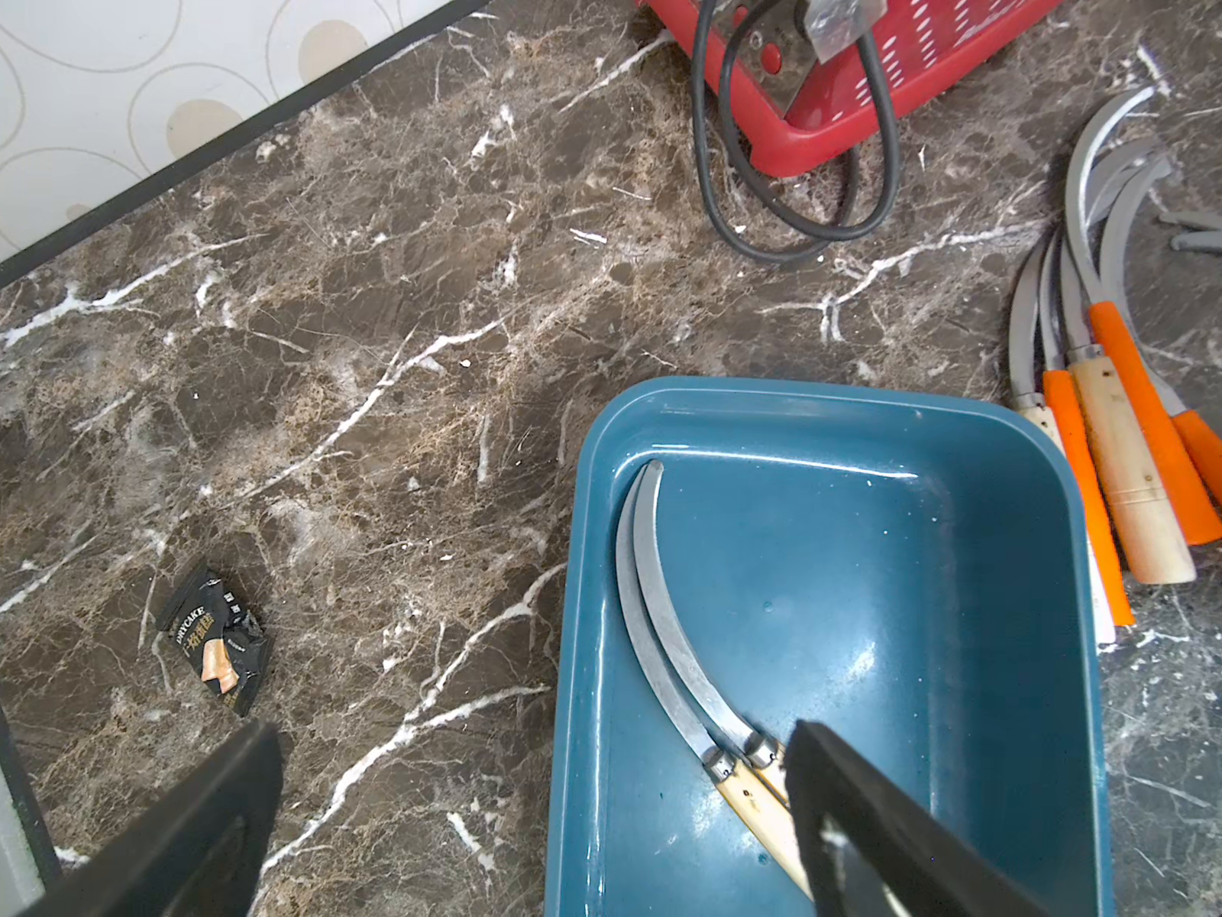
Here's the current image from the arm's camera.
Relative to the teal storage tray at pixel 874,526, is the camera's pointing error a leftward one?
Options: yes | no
yes
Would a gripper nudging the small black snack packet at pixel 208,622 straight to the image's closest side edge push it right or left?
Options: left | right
left
